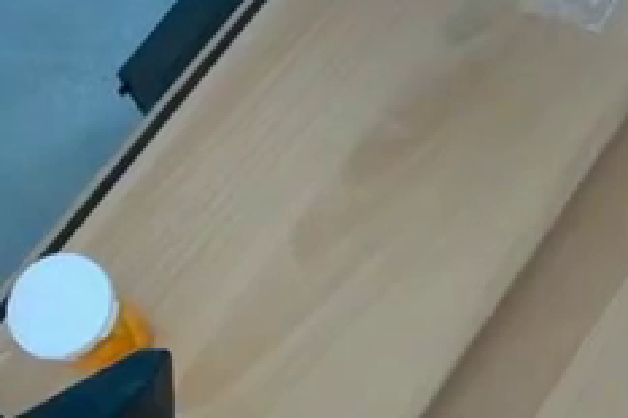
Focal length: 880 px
Set the gripper width for the white cap @ (63,308): how wide is it? (in centimetres)
4.5
